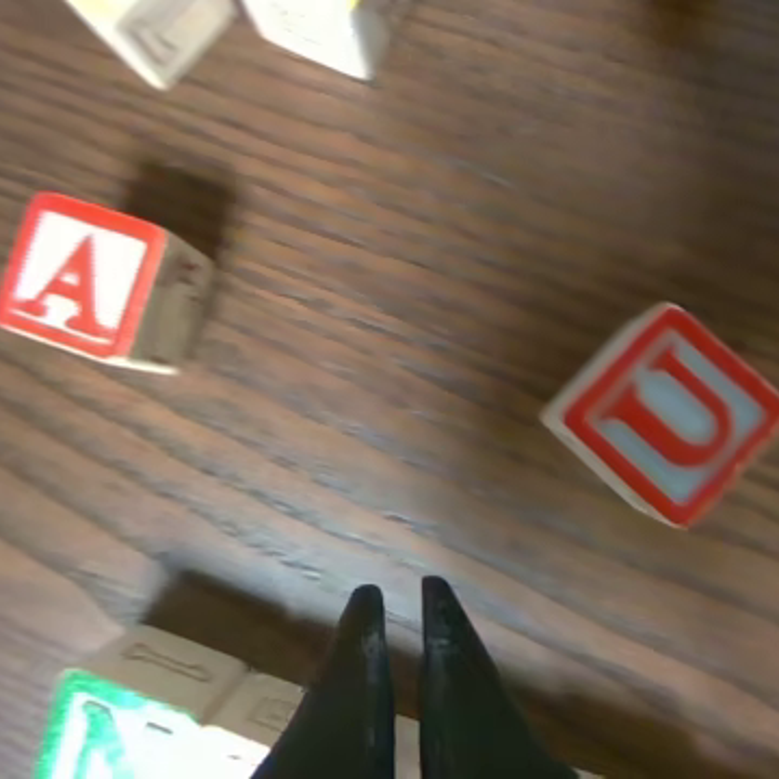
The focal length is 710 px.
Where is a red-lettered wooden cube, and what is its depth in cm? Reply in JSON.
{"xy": [665, 414], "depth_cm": 12.5}
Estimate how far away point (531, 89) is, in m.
0.162
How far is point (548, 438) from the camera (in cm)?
15.7
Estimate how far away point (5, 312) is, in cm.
14.2
